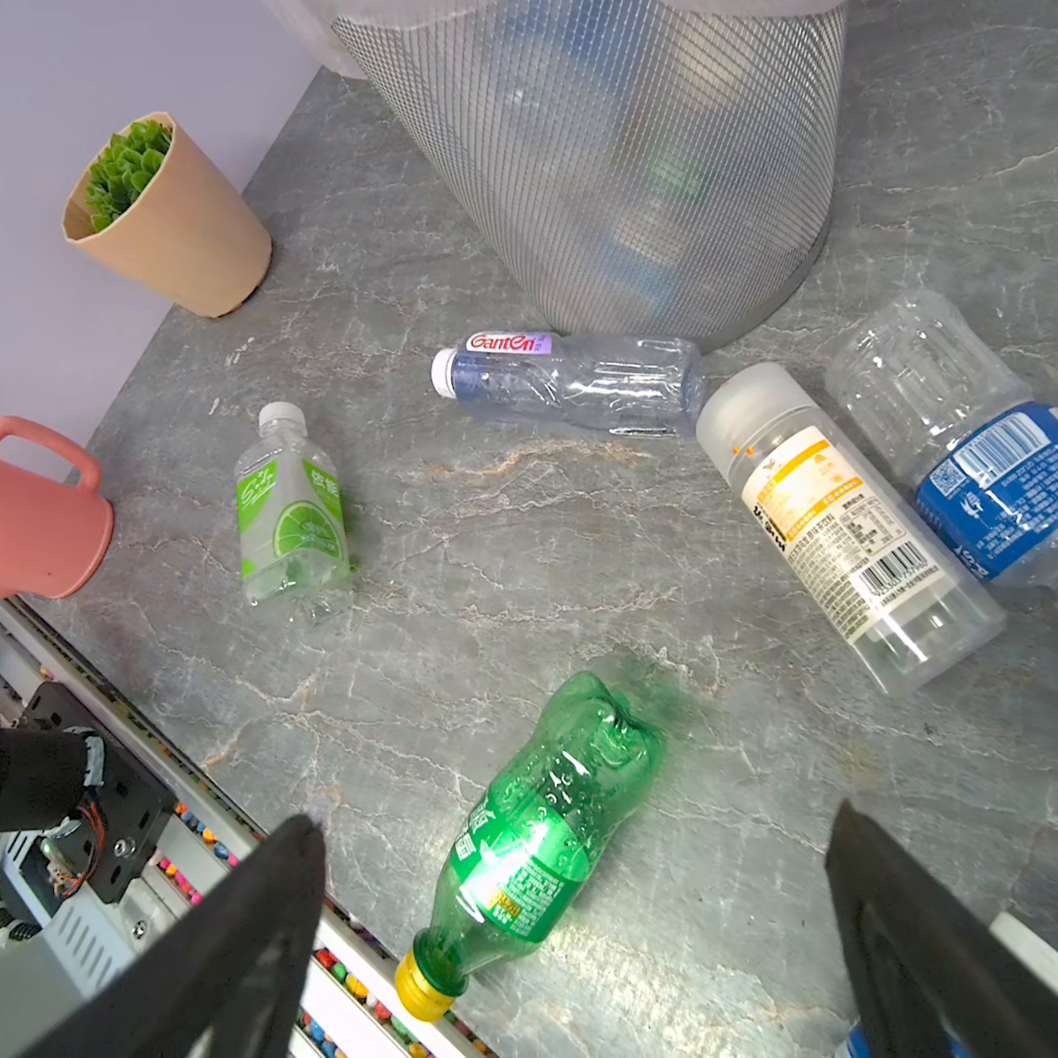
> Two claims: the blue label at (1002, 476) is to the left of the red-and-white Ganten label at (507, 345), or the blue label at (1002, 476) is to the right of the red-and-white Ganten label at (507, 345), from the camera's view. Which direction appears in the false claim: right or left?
left
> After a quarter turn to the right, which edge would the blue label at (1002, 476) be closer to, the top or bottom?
bottom
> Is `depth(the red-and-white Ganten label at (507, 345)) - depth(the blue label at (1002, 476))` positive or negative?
positive
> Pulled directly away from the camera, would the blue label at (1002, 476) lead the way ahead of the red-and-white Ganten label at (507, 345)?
no
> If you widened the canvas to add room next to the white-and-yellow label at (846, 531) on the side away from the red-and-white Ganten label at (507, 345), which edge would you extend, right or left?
right
